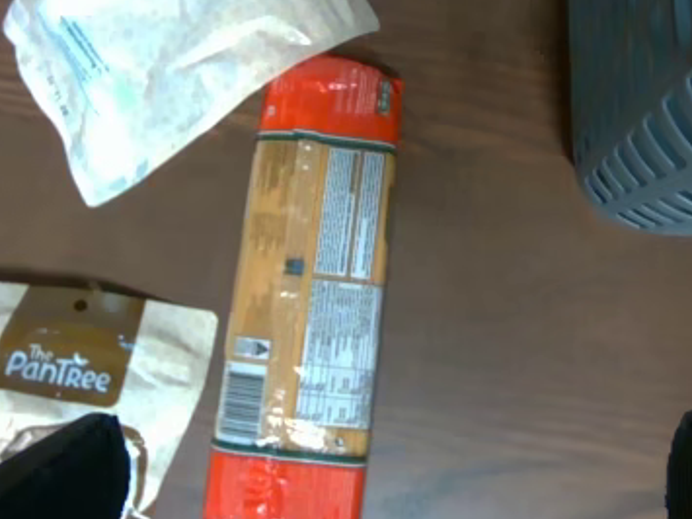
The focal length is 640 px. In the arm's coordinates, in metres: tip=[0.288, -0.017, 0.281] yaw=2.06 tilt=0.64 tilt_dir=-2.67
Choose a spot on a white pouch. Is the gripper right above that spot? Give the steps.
White pouch: pixel (151, 39)
Going straight down, the gripper lands at: (371, 371)
Offset right in the image ≈ -0.133 m
Offset up in the image ≈ 0.192 m
Image right, in the arm's axes = (cos(yaw), sin(yaw)) = (cos(2.06), sin(2.06)) = (-0.470, 0.883)
Image up, in the arm's axes = (-sin(yaw), cos(yaw)) = (-0.883, -0.470)
Move = offset right × image right + offset up × image up = -0.133 × (-0.470, 0.883) + 0.192 × (-0.883, -0.470) = (-0.107, -0.208) m
New position = tip + move = (0.288, -0.017) + (-0.107, -0.208) = (0.181, -0.225) m
Length of the move = √((-0.107)² + (-0.208)²) = 0.234 m
Lined up (within 0.02 m)? 0.234 ≥ 0.02, so no
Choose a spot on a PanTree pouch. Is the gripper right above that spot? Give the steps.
PanTree pouch: pixel (47, 354)
Going straight down, the gripper lands at: (371, 371)
Offset right in the image ≈ -0.179 m
Offset up in the image ≈ 0.008 m
Image right, in the arm's axes = (cos(yaw), sin(yaw)) = (cos(2.06), sin(2.06)) = (-0.470, 0.883)
Image up, in the arm's axes = (-sin(yaw), cos(yaw)) = (-0.883, -0.470)
Move = offset right × image right + offset up × image up = -0.179 × (-0.470, 0.883) + 0.008 × (-0.883, -0.470) = (0.077, -0.162) m
New position = tip + move = (0.288, -0.017) + (0.077, -0.162) = (0.365, -0.179) m
Length of the move = √(0.077² + (-0.162)²) = 0.179 m
Lined up (within 0.02 m)? 0.179 ≥ 0.02, so no
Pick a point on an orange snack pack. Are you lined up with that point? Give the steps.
Orange snack pack: pixel (285, 486)
Going straight down, the gripper lands at: (371, 371)
Offset right in the image ≈ -0.046 m
Offset up in the image ≈ -0.061 m
Image right, in the arm's axes = (cos(yaw), sin(yaw)) = (cos(2.06), sin(2.06)) = (-0.470, 0.883)
Image up, in the arm's axes = (-sin(yaw), cos(yaw)) = (-0.883, -0.470)
Move = offset right × image right + offset up × image up = -0.046 × (-0.470, 0.883) + (-0.061) × (-0.883, -0.470) = (0.075, -0.012) m
New position = tip + move = (0.288, -0.017) + (0.075, -0.012) = (0.363, -0.029) m
Length of the move = √(0.075² + (-0.012)²) = 0.076 m
Lined up (within 0.02 m)? 0.076 ≥ 0.02, so no
